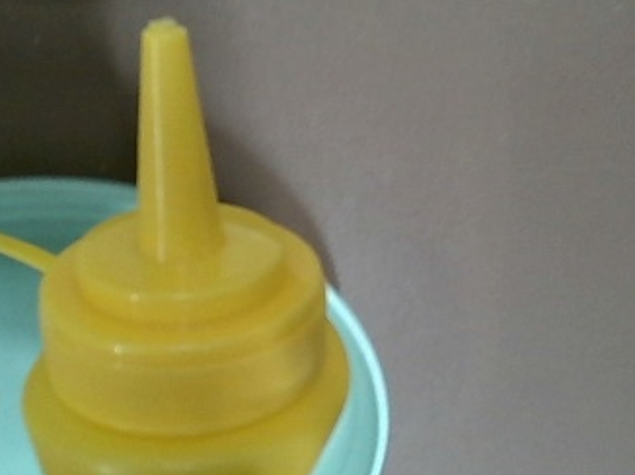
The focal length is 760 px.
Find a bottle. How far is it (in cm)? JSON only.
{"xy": [182, 413], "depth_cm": 9.3}
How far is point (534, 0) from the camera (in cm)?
20.6
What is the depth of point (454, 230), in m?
0.241
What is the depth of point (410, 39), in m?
0.205
